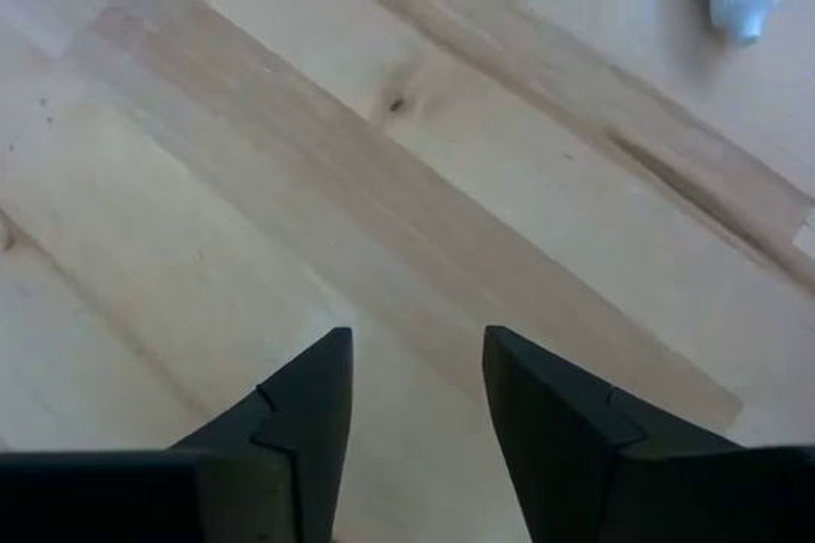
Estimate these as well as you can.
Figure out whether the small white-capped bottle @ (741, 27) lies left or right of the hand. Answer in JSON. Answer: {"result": "right"}
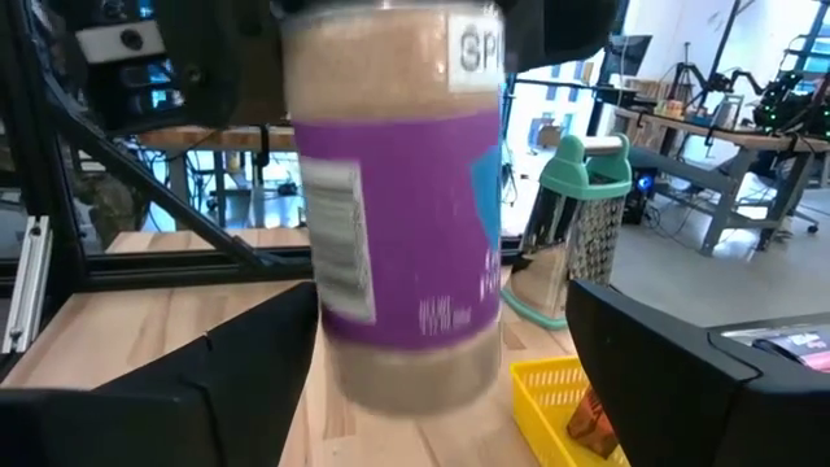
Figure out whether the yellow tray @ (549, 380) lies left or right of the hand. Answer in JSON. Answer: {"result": "right"}
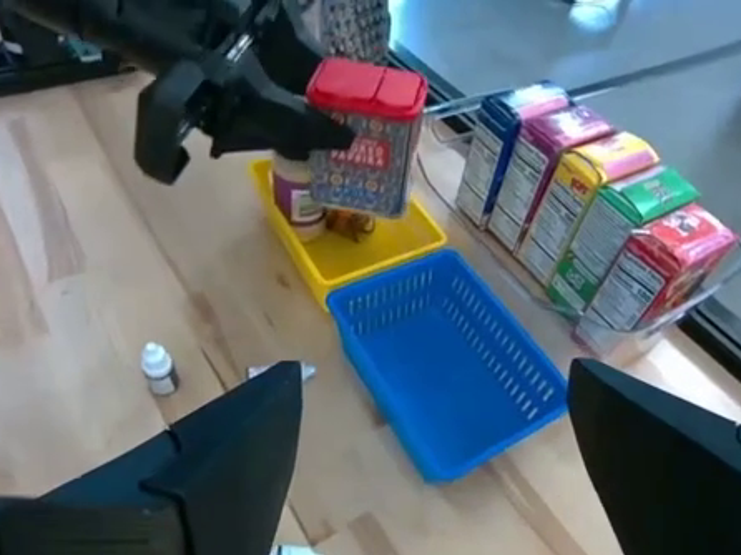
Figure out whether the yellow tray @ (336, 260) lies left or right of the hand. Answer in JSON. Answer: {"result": "left"}
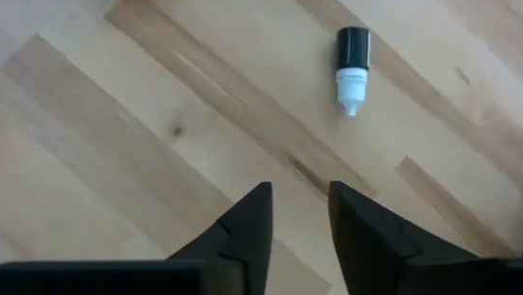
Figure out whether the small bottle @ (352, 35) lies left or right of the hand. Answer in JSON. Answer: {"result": "right"}
